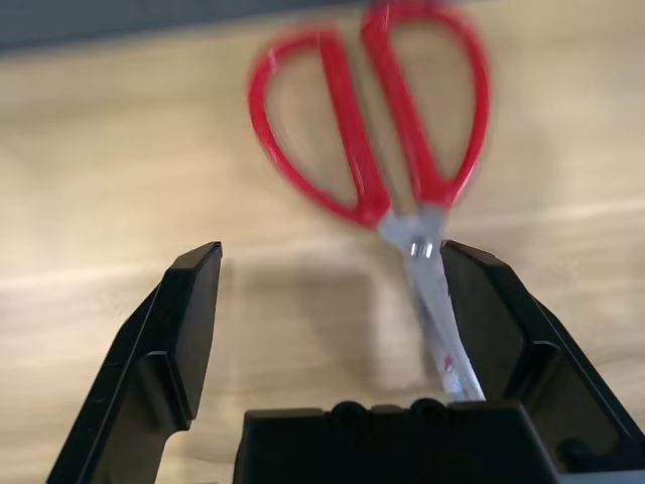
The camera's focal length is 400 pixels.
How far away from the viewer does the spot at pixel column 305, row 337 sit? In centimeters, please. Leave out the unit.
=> 15.6
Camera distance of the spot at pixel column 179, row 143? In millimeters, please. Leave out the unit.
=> 166
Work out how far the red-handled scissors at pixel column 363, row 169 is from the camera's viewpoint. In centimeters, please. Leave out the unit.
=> 15.4
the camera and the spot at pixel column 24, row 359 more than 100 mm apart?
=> yep
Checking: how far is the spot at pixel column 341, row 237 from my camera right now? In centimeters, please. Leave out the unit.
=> 15.9
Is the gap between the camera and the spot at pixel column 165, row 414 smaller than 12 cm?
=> yep
